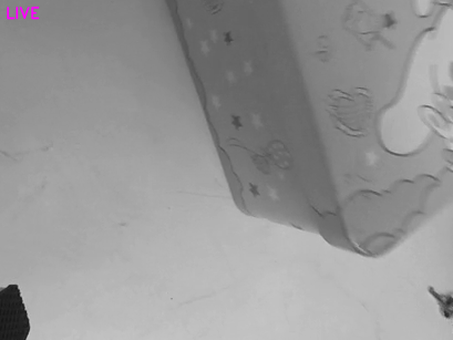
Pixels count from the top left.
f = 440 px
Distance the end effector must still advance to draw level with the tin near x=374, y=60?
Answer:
About 7.1 cm.
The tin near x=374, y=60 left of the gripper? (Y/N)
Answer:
N
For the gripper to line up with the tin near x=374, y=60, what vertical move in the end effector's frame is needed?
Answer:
Should be 3.6 cm up.
